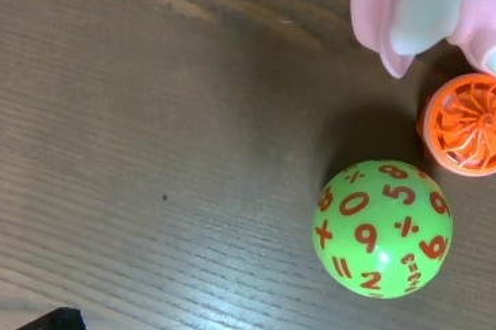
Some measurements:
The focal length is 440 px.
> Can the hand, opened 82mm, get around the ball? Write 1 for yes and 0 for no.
1
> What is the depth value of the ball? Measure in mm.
183
